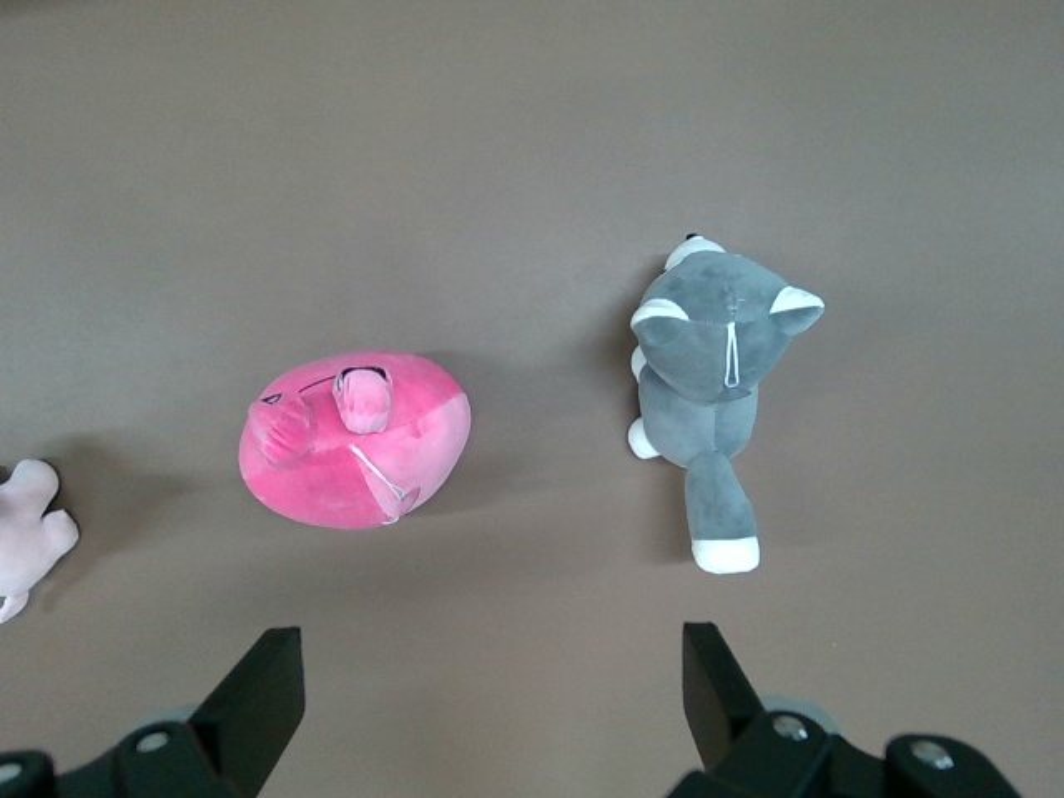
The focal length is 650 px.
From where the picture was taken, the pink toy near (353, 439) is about 46.2 cm away.
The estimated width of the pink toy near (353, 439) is 17.4 cm.
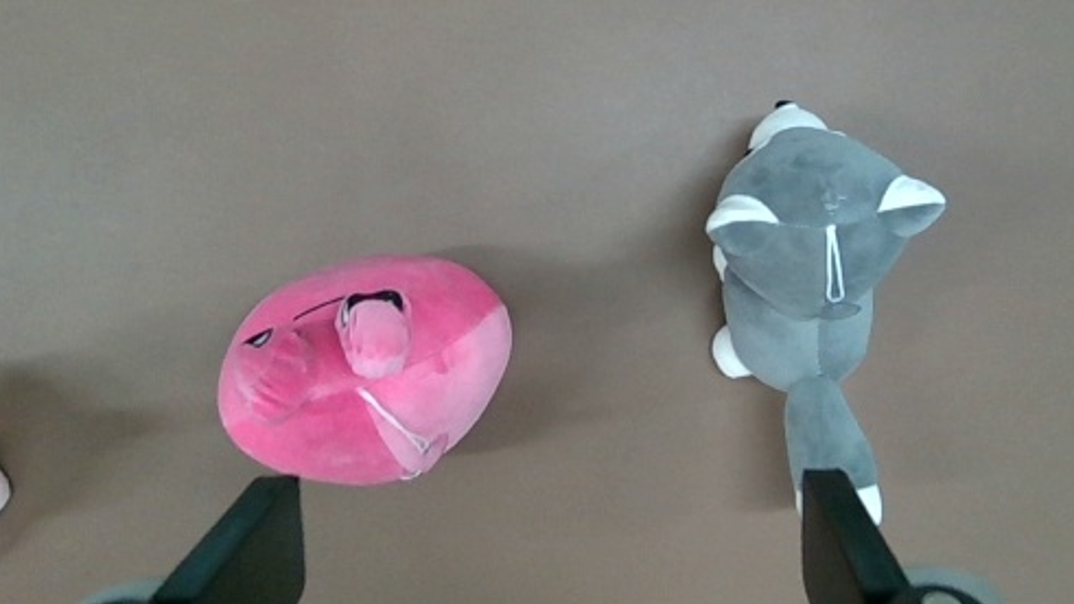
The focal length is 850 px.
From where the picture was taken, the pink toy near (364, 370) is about 45.6 cm away.
